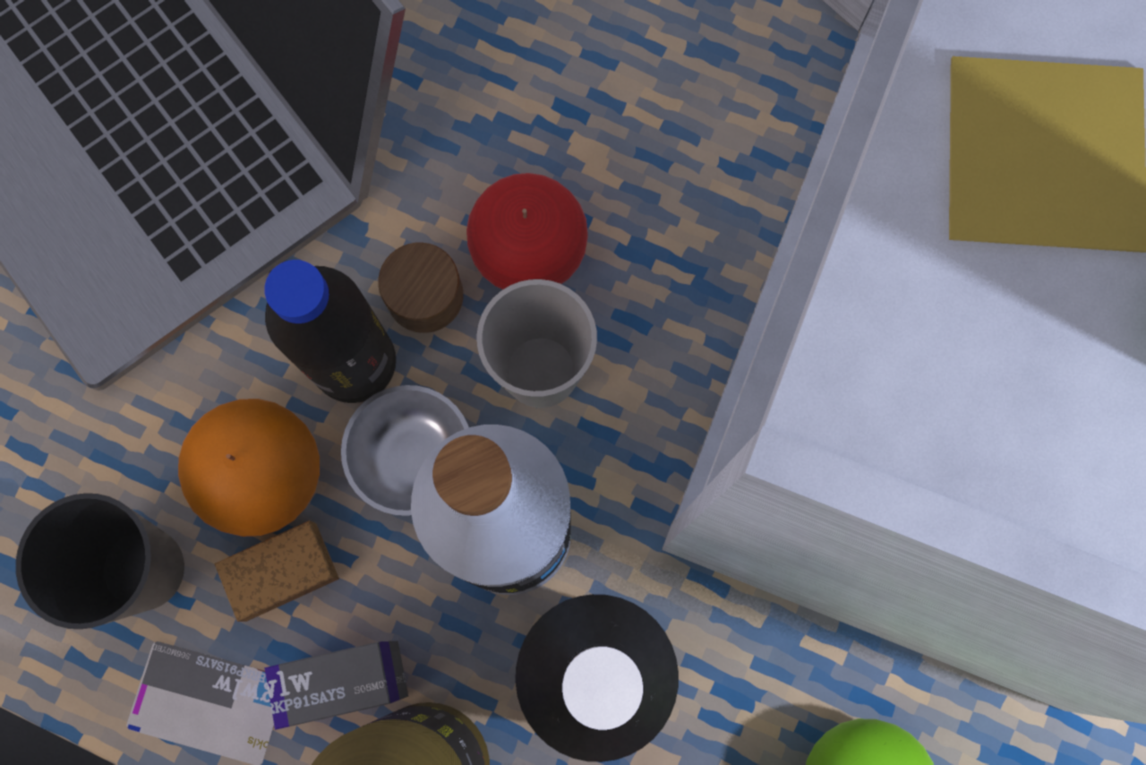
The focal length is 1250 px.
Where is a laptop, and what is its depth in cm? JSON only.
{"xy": [177, 155], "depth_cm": 81.2}
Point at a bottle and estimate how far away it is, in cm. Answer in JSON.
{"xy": [493, 509], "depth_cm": 49.3}
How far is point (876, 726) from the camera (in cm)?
70.6
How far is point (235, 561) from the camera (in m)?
0.752
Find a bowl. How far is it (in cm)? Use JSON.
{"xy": [395, 442], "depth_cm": 78.5}
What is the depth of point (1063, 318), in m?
0.410
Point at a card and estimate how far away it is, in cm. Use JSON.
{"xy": [203, 703], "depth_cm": 75.7}
